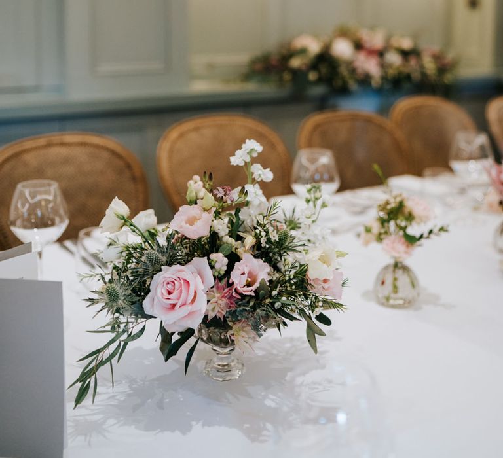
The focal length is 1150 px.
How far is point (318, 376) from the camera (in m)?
1.77
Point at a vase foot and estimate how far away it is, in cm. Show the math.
Location: (224, 369)
Opposite edges: (203, 370), (243, 369)
Span in the image = √((243 - 203)² + (370 - 369)²) = 40 px
Real span ≈ 6.2 cm
Distance = focal length · real span / span in the image = 1150 · 6.2 / 40 = 178.2 cm
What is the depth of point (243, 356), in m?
1.82
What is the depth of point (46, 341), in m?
1.51
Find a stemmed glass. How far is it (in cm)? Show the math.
Location: (38, 213)
Opposite edges: (37, 180), (39, 263)
Span in the image = √((39 - 37)² + (263 - 180)²) = 83 px
Real span ≈ 14.9 cm
Distance = focal length · real span / span in the image = 1150 · 14.9 / 83 = 206.4 cm
